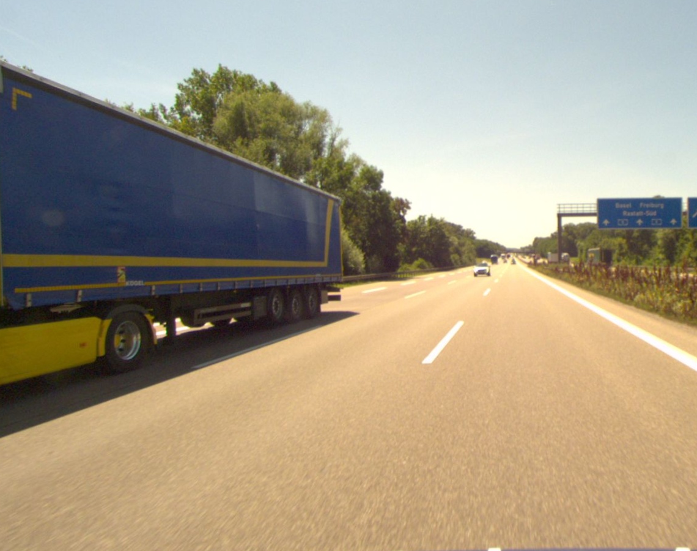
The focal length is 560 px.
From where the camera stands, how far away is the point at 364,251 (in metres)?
62.3

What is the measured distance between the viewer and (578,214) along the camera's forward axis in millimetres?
58579

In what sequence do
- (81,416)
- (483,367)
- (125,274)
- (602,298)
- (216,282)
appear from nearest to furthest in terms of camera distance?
(81,416) < (483,367) < (125,274) < (216,282) < (602,298)

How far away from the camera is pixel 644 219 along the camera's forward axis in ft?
184

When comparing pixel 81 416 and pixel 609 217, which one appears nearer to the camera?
pixel 81 416

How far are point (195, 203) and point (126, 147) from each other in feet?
6.60

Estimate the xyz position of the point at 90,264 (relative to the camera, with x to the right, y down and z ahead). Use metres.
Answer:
(-3.44, -0.16, 9.22)

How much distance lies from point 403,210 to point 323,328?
5730 centimetres

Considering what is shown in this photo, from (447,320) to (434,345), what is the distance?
180 inches

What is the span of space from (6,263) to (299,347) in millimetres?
5639

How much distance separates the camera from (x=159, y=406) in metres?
7.87

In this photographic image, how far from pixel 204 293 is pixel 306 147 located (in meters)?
54.0

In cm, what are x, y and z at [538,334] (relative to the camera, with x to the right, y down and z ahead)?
(427, 131, 1170)

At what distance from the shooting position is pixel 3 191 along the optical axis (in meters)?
8.00

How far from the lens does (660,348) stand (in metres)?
8.76

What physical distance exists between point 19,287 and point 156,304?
245 cm

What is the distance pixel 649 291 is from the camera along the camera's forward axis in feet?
52.8

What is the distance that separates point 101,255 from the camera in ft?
31.0

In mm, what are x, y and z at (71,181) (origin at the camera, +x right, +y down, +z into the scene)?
(-3562, -1284, 8930)

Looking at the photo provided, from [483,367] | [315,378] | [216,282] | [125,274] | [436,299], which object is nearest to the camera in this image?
[483,367]

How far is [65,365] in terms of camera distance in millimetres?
8782

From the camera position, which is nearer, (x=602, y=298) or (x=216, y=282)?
(x=216, y=282)

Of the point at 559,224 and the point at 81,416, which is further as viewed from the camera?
the point at 559,224
